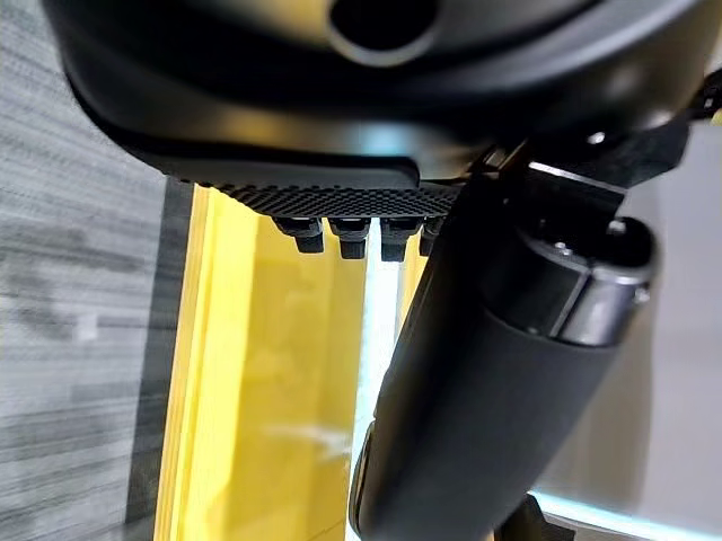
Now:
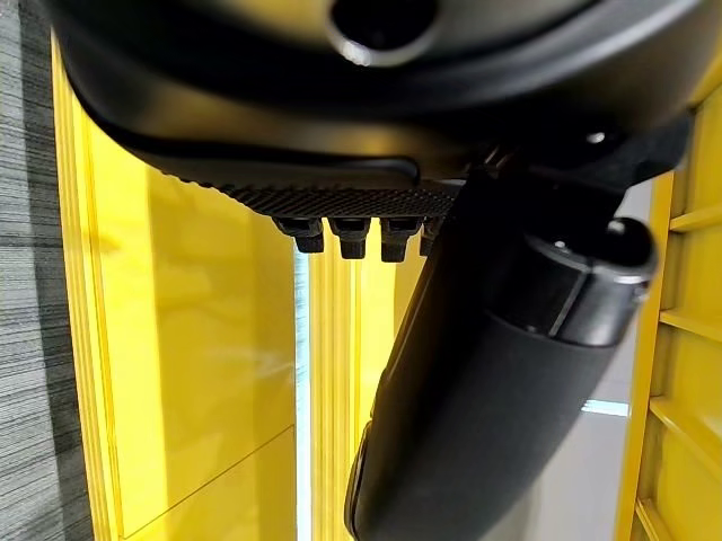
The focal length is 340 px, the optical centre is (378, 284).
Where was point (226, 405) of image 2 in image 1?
[282, 492]
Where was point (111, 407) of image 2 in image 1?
[185, 486]
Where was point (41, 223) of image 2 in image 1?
[159, 309]
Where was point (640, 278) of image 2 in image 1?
on the gripper
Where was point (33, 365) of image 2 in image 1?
[124, 435]
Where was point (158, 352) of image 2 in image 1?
[232, 434]
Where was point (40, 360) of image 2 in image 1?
[131, 430]
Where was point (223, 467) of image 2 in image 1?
out of view
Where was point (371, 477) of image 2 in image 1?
on the gripper
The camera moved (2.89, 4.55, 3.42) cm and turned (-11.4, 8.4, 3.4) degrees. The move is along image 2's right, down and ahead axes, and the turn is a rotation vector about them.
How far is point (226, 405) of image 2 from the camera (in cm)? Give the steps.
Same point in image 1: (282, 492)
Lens distortion: small
Corrected for the turn = (282, 492) rotated by (11.4, -8.4, -3.4) degrees = (248, 422)
Shift in x = 248 − 226 = 22 px
Pixels from centre = 248 − 378 = -130 px
Depth = (focal length × move right − pixels from centre × move ahead) ÷ shift = (340 × 2.89 − (-130) × 3.42) ÷ 22 = (982.6 − (-444.6)) ÷ 22 = 1427.2 ÷ 22 = 64.9 cm
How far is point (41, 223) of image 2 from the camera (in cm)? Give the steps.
Same point in image 1: (159, 309)
Lens distortion: small
Corrected for the turn = (159, 309) rotated by (11.4, -8.4, -3.4) degrees = (80, 256)
Shift in x = 80 − 41 = 39 px
Pixels from centre = 80 − 378 = -298 px
Depth = (focal length × move right − pixels from centre × move ahead) ÷ shift = (340 × 2.89 − (-298) × 3.42) ÷ 39 = (982.6 − (-1019.16)) ÷ 39 = 2001.76 ÷ 39 = 51.3 cm
